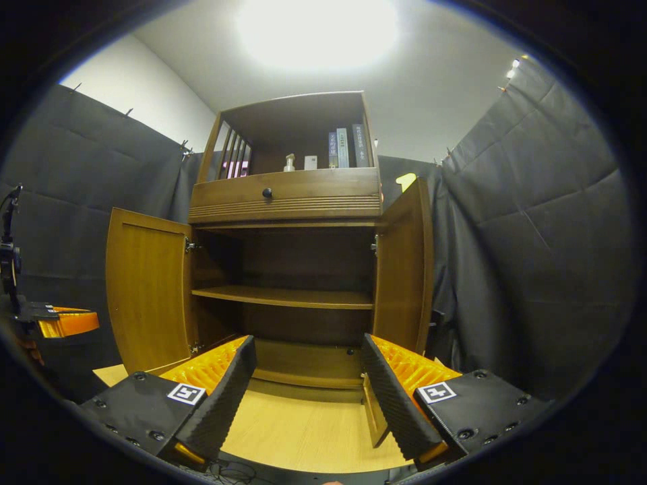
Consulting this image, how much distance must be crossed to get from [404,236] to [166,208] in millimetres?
1369

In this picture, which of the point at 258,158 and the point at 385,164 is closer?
the point at 258,158

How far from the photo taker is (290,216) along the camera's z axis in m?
0.523

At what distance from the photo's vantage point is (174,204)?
1149mm

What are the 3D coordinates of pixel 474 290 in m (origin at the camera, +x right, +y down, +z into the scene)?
(0.739, 0.257, 0.851)

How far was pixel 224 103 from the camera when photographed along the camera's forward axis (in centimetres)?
178.8

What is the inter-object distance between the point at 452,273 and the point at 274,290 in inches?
38.16

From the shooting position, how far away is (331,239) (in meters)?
0.882

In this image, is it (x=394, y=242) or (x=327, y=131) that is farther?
(x=327, y=131)

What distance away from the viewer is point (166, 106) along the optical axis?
46.11 inches

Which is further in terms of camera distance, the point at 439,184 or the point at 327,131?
the point at 439,184

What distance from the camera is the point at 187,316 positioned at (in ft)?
1.799

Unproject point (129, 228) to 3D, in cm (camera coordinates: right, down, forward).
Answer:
(-46.1, -4.2, 36.3)

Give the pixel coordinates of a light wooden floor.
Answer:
(300,431)

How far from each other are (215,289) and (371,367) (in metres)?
0.648

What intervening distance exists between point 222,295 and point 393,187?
1254mm

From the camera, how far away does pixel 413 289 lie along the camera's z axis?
241 millimetres

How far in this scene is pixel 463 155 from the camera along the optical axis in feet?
3.172
